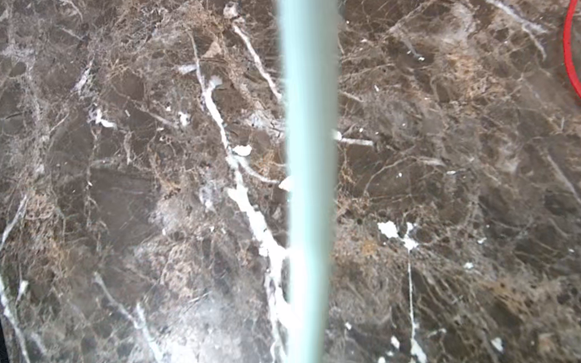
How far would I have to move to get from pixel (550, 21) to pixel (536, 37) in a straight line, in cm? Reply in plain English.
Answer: The distance from pixel (550, 21) to pixel (536, 37) is 1.3 centimeters.
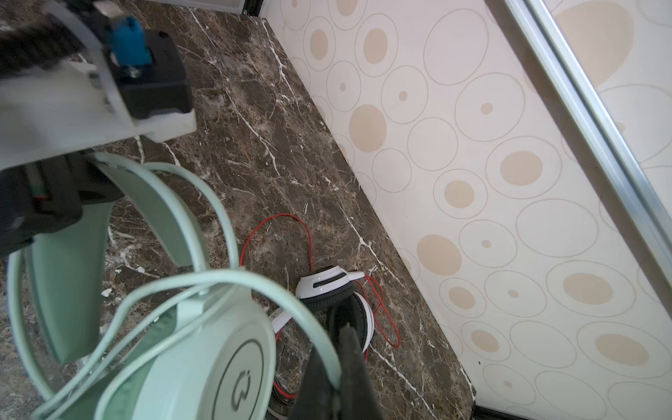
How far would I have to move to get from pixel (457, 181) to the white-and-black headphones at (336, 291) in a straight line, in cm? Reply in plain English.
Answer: The distance from pixel (457, 181) to the white-and-black headphones at (336, 291) is 32.4 centimeters.
